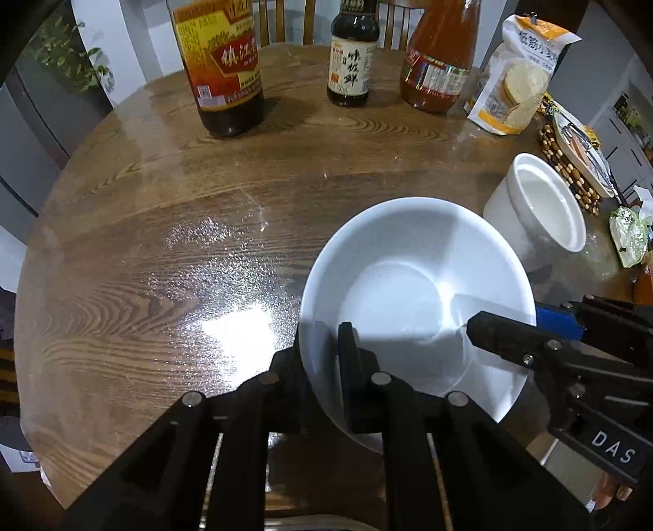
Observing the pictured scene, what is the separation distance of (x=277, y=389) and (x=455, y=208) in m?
0.114

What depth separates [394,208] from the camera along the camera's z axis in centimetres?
11.4

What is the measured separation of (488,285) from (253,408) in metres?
0.128

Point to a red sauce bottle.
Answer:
(437,61)

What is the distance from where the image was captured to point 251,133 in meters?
0.204

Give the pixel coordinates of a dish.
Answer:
(583, 158)

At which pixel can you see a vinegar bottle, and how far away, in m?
(220, 65), 0.127 m

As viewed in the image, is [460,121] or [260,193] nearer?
[260,193]

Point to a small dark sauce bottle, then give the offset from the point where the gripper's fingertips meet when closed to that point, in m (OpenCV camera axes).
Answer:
(351, 57), offset (0.022, -0.224, 0.037)

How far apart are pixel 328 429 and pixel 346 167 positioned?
0.614 ft

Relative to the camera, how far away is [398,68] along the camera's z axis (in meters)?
0.279

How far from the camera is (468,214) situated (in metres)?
0.111

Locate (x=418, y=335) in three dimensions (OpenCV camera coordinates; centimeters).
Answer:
(5.3, 4.0, 13.7)

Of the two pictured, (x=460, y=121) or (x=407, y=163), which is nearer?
(x=407, y=163)

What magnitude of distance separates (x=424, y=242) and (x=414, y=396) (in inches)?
3.44

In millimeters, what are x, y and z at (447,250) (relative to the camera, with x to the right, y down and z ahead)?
(67, -9, 129)

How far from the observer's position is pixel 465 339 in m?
0.131

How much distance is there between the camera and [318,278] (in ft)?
0.335

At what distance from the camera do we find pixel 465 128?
232mm

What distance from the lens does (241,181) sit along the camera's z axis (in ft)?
0.596

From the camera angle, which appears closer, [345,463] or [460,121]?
[345,463]

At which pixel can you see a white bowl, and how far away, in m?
(412, 286), 0.143 m
